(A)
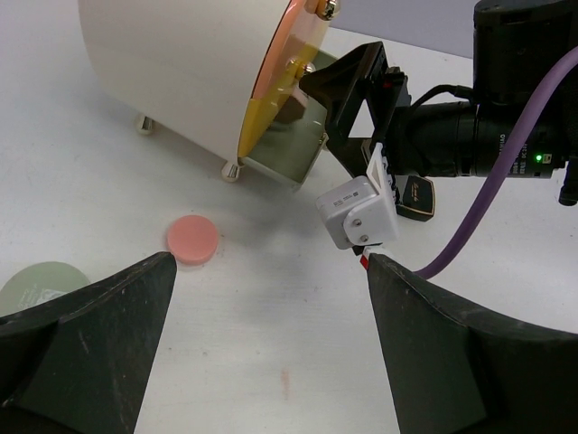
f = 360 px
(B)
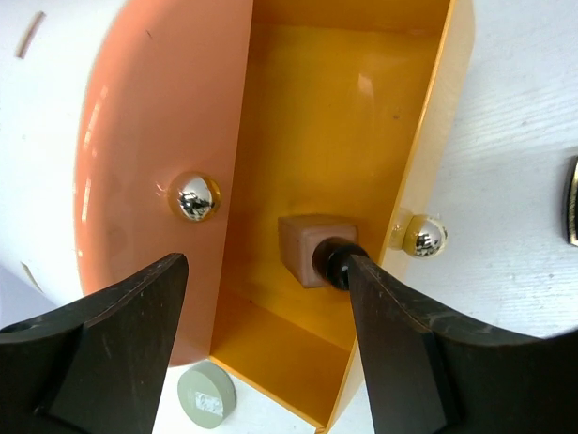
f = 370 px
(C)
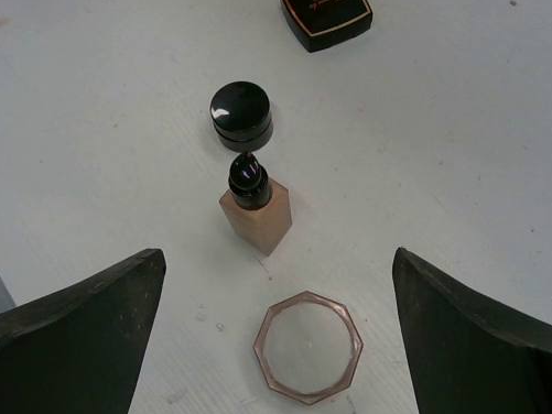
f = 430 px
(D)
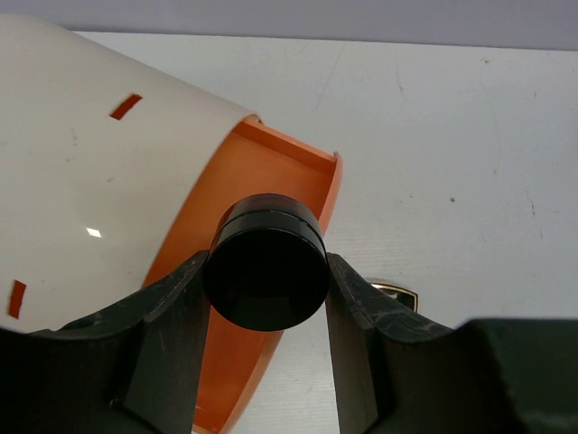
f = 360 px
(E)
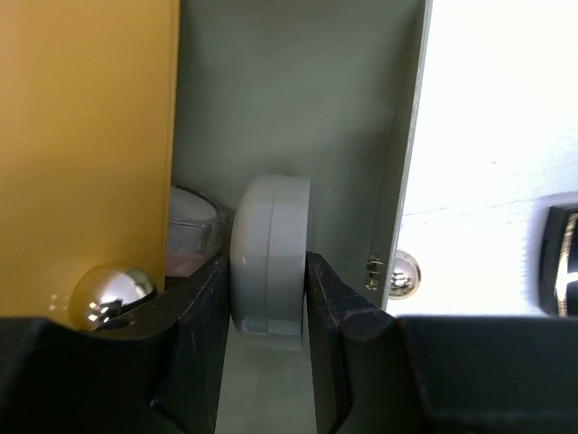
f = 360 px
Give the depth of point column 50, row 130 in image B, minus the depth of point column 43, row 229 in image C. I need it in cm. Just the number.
-19

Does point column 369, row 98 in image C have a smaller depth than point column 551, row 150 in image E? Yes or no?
No.

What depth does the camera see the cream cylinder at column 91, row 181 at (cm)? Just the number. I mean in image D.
18

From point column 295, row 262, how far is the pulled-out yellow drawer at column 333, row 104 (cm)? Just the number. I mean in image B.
11

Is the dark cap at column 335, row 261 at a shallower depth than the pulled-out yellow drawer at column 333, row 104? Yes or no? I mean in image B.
Yes.

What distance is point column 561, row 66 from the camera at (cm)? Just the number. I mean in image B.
26

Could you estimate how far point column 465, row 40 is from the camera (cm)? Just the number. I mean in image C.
37

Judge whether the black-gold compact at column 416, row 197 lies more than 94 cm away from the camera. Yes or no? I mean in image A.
No.

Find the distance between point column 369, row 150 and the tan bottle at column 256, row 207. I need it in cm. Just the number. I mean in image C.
13

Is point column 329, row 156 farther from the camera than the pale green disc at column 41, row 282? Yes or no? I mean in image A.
Yes.

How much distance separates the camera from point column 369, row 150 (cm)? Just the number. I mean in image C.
34

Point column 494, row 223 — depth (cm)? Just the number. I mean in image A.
54

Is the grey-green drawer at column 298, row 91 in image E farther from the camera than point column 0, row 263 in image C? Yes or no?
No.

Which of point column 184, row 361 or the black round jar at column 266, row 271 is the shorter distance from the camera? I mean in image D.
point column 184, row 361

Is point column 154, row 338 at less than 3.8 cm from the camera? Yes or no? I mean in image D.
No.

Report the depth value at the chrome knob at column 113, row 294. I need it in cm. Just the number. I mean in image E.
10

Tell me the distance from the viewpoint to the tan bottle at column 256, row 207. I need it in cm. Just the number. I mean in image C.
25

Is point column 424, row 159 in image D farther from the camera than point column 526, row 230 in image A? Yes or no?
No.

